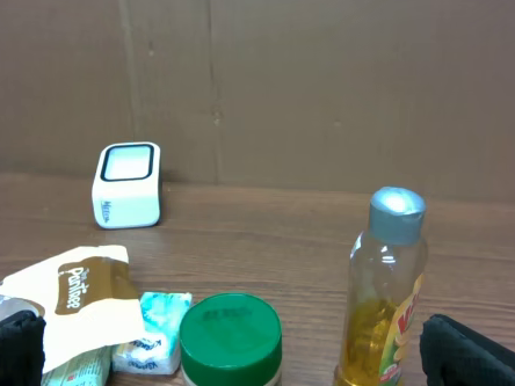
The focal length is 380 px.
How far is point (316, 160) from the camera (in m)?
0.60
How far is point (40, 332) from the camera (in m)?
0.10
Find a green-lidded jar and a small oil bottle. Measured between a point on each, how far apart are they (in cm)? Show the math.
Green-lidded jar: at (230, 325), depth ~ 23.5 cm
Small oil bottle: at (390, 248), depth ~ 22.1 cm
Difference in the image plane ~ 10.7 cm
Depth difference = 23.5 - 22.1 = 1.4 cm
Straight-line distance = sqrt(difference in the image plane**2 + depth difference**2) = sqrt(10.7**2 + 1.4**2) = 10.8 cm
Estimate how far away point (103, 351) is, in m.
0.29
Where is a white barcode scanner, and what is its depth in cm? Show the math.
Pixel: (127, 174)
Edges: (93, 186), (159, 184)
Span in pixels = sqrt((159 - 93)**2 + (186 - 184)**2) = 66 px
Real span ~ 9.0 cm
Depth = focal length * real span / span in pixels = 380 * 9.0 / 66 = 51.8 cm
